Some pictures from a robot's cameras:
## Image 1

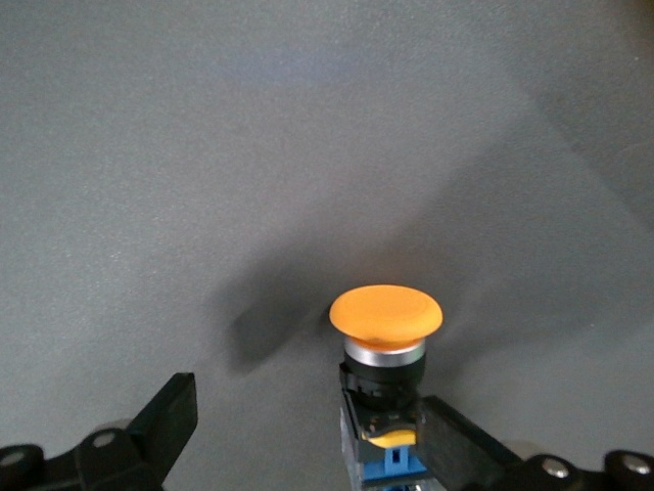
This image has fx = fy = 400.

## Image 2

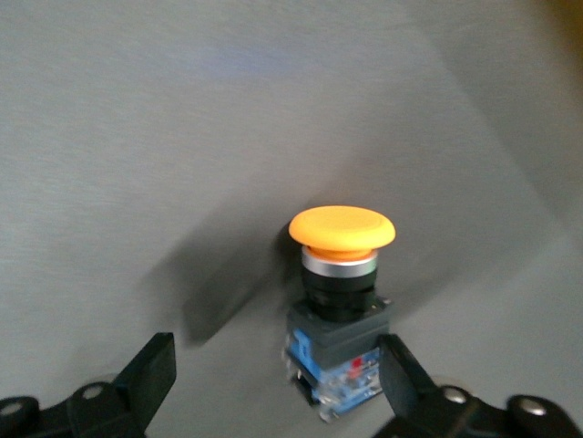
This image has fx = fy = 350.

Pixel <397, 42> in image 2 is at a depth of 13.1 cm.
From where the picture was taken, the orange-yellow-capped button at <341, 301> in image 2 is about 12.9 cm away.
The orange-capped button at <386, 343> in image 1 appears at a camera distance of 12.5 cm.
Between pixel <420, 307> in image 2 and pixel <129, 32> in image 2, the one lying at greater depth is pixel <420, 307> in image 2.
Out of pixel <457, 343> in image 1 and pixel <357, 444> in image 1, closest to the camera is pixel <357, 444> in image 1.
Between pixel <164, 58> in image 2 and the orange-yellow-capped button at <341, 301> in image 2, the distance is 10.5 cm.
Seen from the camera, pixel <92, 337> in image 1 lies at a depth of 15.4 cm.
